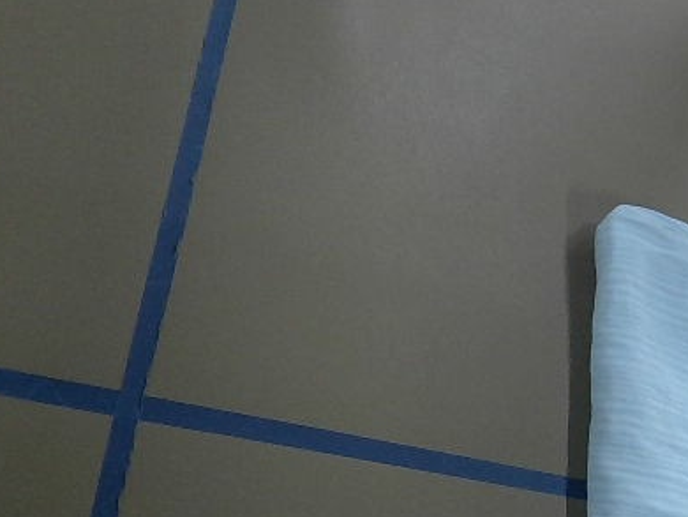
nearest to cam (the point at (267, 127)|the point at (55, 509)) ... point at (55, 509)
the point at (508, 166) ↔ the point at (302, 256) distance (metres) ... 0.132
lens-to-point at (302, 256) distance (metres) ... 0.377
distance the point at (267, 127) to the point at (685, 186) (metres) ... 0.263
